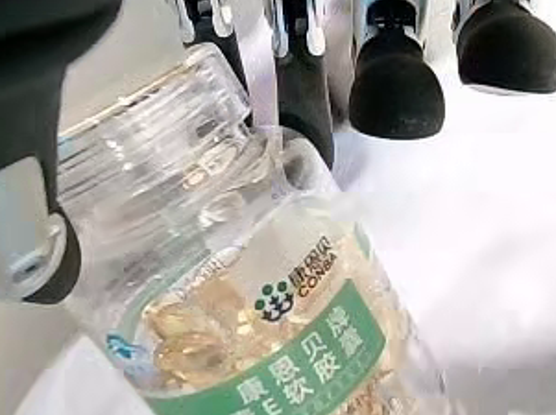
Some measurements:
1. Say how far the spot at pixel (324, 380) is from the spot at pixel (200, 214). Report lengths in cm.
~3 cm
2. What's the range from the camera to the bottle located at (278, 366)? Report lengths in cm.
~8 cm
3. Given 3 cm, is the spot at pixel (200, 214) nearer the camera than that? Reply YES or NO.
NO
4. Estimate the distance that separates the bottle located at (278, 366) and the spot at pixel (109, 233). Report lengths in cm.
~3 cm
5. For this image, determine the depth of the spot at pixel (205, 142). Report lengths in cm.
~9 cm
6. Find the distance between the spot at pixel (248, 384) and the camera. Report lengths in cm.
~8 cm
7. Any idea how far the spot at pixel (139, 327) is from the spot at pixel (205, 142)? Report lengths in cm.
~3 cm
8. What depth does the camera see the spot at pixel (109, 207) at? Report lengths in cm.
~8 cm
